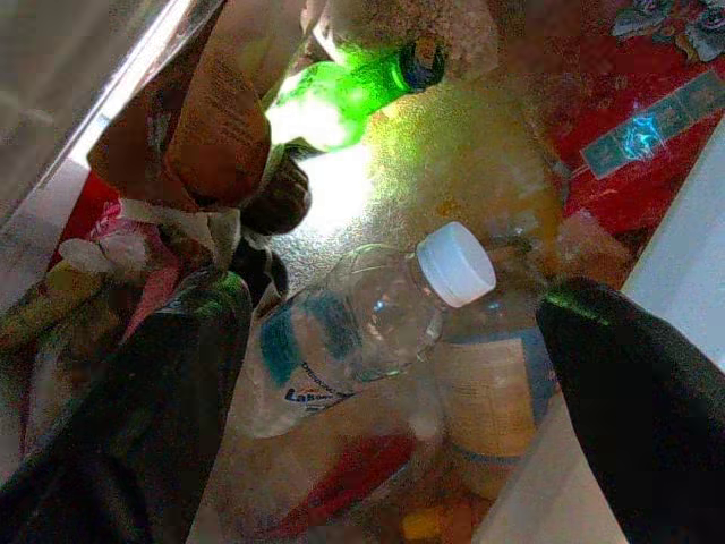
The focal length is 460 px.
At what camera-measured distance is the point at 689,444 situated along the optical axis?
6.2 centimetres

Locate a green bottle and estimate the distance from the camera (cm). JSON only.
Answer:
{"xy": [340, 98], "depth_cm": 34.0}

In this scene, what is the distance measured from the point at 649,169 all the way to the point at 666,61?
67mm

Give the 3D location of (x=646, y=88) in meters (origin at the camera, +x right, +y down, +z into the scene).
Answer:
(0.169, -0.109, 0.277)

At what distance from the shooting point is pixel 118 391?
61 mm

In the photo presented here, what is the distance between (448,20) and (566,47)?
0.308 feet

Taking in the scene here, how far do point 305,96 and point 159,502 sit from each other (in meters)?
0.328

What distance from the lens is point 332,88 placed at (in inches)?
13.35

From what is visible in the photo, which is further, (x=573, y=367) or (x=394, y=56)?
(x=394, y=56)

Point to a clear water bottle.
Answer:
(351, 329)

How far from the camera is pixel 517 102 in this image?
0.334 meters

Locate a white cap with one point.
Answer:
(455,262)

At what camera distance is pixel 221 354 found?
0.083 metres

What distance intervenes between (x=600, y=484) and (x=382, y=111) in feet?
1.196

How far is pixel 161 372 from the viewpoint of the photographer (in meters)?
0.064

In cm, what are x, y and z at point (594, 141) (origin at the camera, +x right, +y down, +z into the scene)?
(14.4, -8.1, 29.0)

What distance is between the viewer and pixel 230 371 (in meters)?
0.090

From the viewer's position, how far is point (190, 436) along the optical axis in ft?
0.226

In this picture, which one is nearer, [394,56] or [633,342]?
[633,342]

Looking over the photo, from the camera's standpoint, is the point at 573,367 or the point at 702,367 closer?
the point at 702,367
